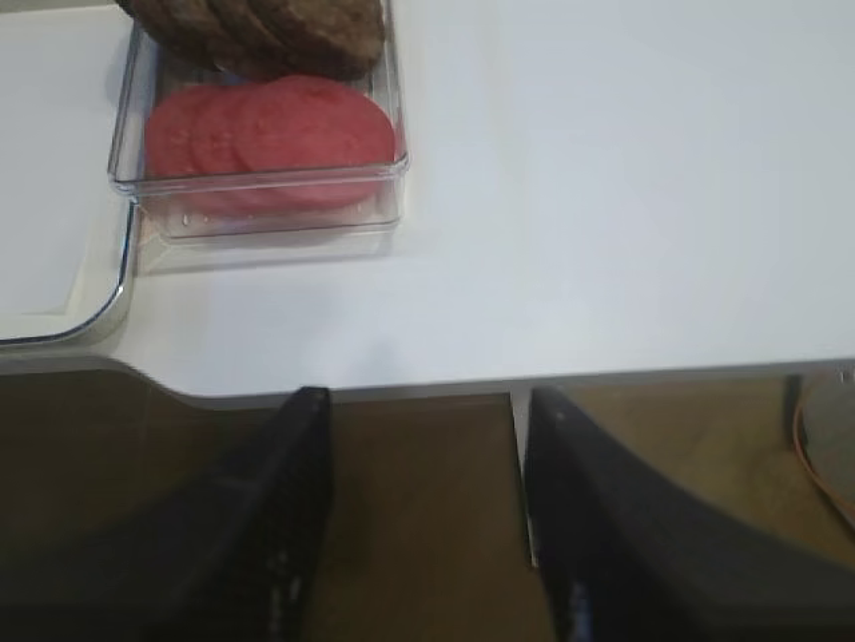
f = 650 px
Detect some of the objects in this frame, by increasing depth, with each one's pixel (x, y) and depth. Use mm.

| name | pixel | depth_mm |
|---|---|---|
| red oval object | [167, 133] | 313 |
| red oval object | [297, 121] | 325 |
| white tray | [67, 240] | 326 |
| clear plastic container | [151, 74] | 339 |
| brown bread slice | [337, 39] | 342 |

